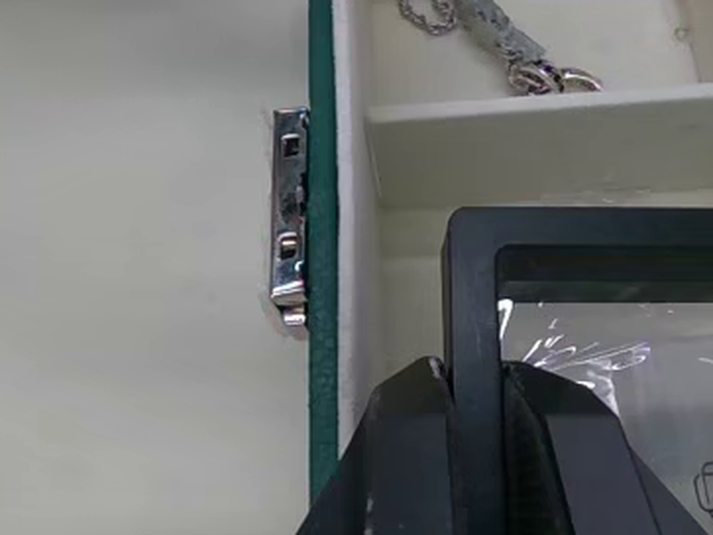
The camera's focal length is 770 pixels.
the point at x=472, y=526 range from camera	8.7 cm.
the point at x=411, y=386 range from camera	9.3 cm.
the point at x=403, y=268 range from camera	16.2 cm.
